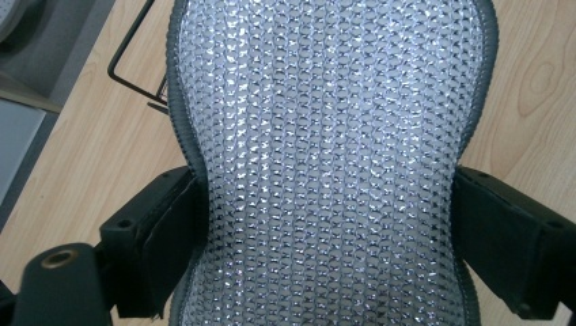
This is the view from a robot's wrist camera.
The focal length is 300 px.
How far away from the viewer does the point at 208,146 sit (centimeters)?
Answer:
Roughly 8.0 centimeters
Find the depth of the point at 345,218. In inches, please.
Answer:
Roughly 3.1 inches
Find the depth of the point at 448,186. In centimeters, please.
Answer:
Roughly 8.0 centimeters
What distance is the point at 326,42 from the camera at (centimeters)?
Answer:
Roughly 7.6 centimeters
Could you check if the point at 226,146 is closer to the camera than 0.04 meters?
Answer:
No
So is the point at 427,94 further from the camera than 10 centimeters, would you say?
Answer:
No
